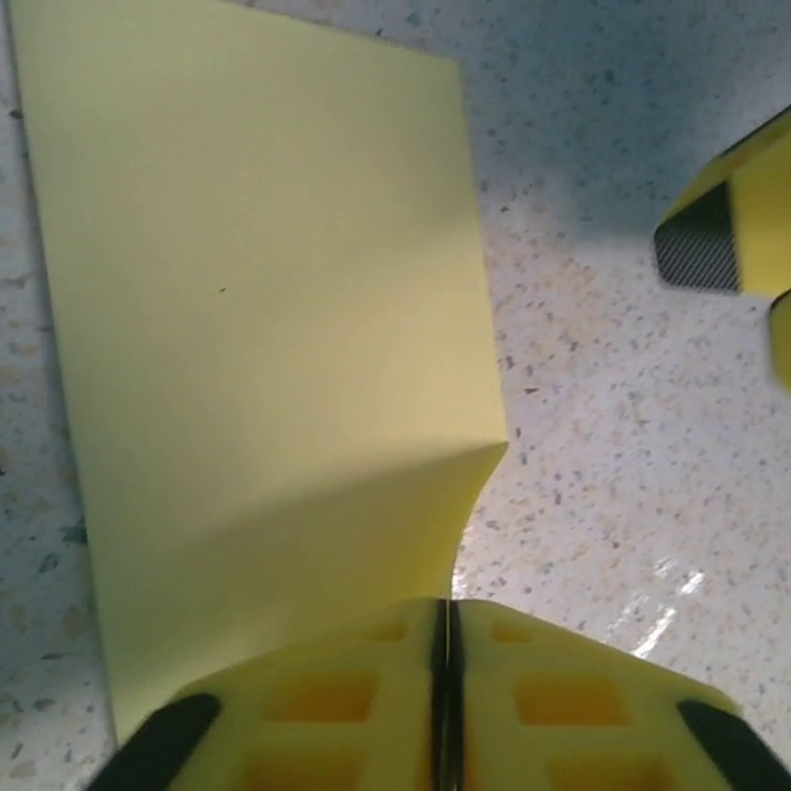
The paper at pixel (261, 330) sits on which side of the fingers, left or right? Left.
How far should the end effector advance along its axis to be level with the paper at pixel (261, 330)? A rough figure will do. 54 mm.
